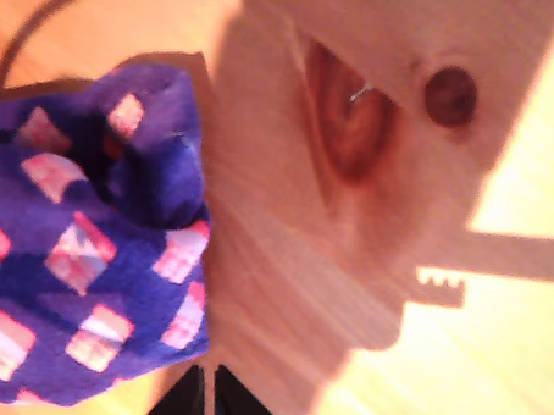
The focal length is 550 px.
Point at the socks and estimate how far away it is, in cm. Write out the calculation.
Pixel: (10, 276)
Endpoints: (6, 101), (6, 402)
Apparent span = 402 - 101 = 301 px
True span ≈ 9.0 cm
Distance from the camera = focal length * true span / apparent span = 550 * 9.0 / 301 = 16.4 cm
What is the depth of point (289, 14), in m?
0.154
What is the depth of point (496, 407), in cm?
17.2
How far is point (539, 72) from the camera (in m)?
0.142
